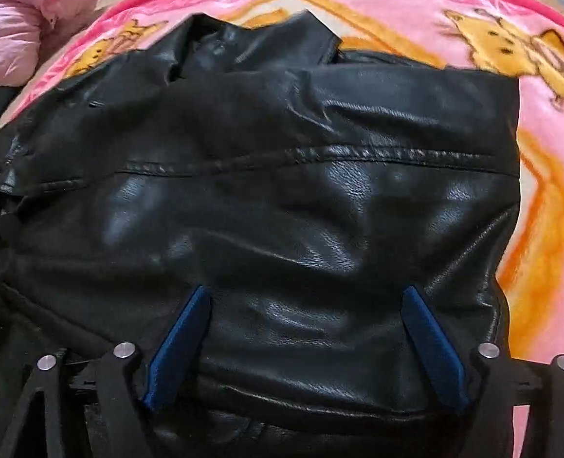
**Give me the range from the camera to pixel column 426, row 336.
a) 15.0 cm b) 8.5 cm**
b) 8.5 cm

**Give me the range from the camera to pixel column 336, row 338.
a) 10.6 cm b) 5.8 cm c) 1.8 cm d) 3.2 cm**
a) 10.6 cm

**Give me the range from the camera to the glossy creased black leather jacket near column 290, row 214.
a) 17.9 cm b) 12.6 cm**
b) 12.6 cm

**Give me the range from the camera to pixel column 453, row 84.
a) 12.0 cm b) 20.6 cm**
a) 12.0 cm

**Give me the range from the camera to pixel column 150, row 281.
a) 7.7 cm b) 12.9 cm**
b) 12.9 cm

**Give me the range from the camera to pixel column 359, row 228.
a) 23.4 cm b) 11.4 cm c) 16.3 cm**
b) 11.4 cm

